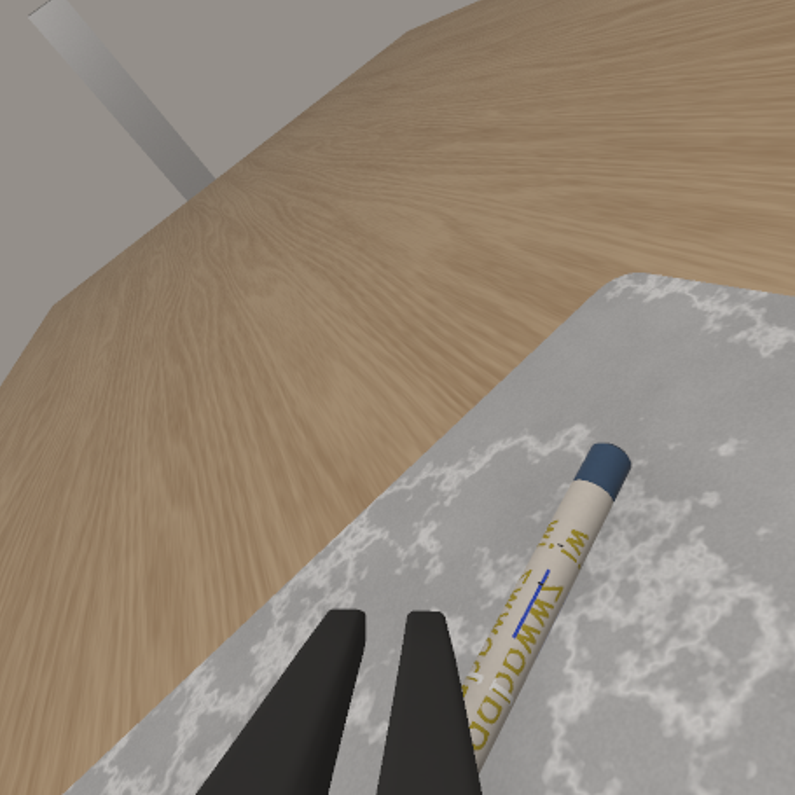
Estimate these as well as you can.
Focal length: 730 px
Q: Could you tell me the side and height adjustment to line the gripper up with the pen? Give it in millimetres. A rough figure will do.
A: I'd say 26 mm to the right and 9 mm up.
Q: the depth at the pen? Give it in millimetres. A rough figure will do.
A: I'd say 121 mm.
Q: How far ahead of the fingertips is the point at (638, 74), measured along the gripper's pointing direction? Give it in millimetres. A rough figure will do.
A: Around 220 mm to go.
Q: up or down in the cam view to aim at the point at (336, 421)
A: Should be up.
Q: How far are you from the point at (62, 542)? Measure from the fingertips. Give it in millimetres. A rough figure will do.
A: I'd put it at 229 mm.
